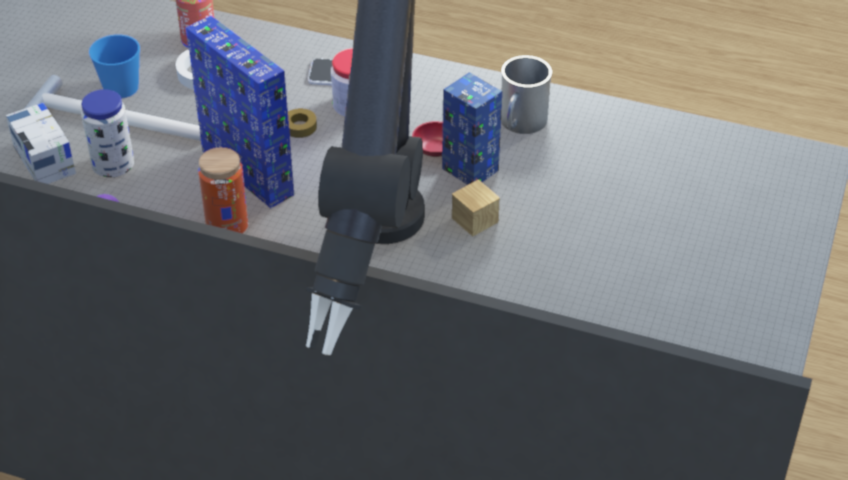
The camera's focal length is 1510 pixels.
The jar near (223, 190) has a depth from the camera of 2.39 m.
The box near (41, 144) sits 2.53 m from the camera.
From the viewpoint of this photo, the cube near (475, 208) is 2.44 m away.
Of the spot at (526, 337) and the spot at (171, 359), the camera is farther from the spot at (171, 359).
